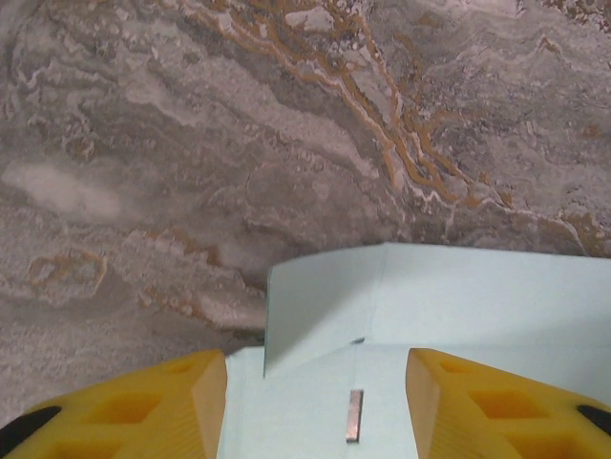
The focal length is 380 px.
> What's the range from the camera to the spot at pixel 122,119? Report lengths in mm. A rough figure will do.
Roughly 117 mm.
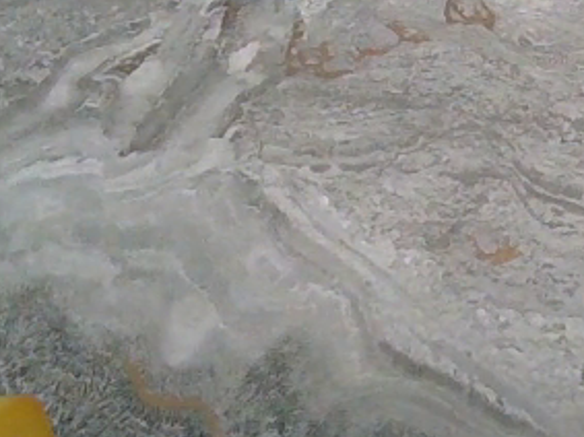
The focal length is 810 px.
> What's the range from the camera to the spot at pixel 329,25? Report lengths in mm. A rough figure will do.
Roughly 216 mm.
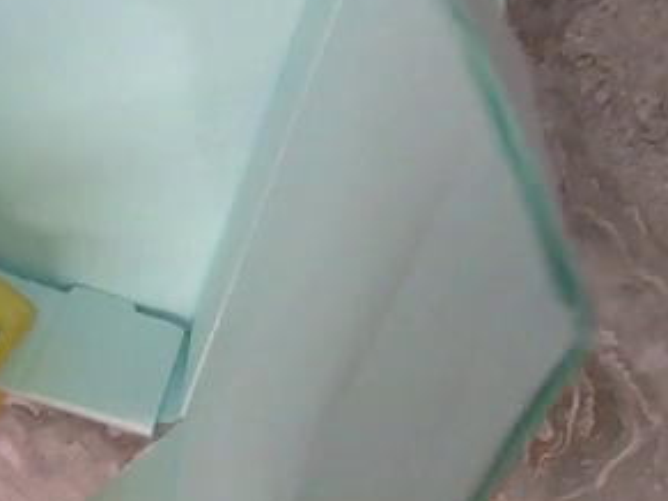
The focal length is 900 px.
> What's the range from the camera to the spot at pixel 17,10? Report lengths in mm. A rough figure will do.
Roughly 212 mm.
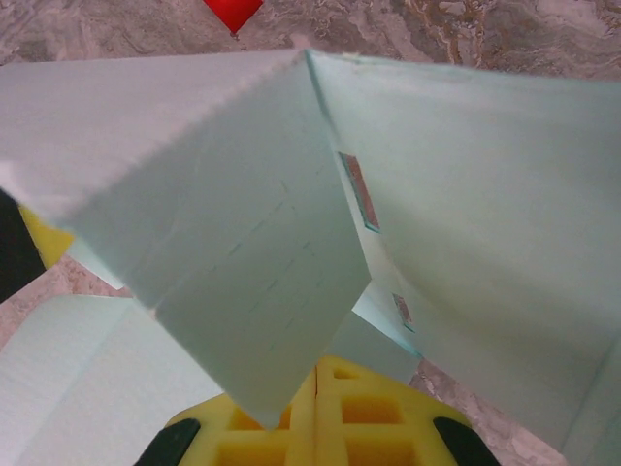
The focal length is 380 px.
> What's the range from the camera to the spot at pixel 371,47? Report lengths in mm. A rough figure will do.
Roughly 246 mm.
